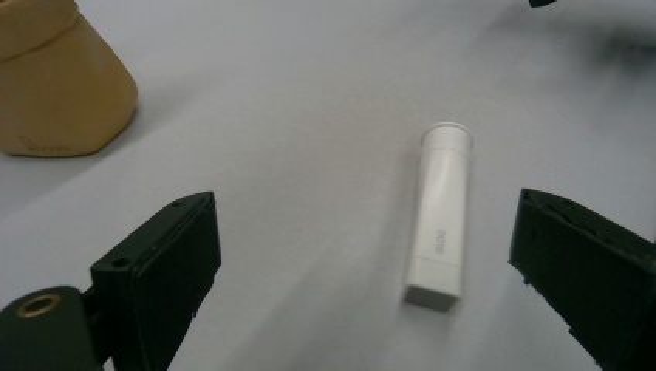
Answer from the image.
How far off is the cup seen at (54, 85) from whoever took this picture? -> 16.1 centimeters
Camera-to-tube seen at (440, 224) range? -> 13.3 centimeters
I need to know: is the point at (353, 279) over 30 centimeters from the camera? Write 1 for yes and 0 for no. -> 0
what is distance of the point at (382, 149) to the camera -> 19.1 centimeters
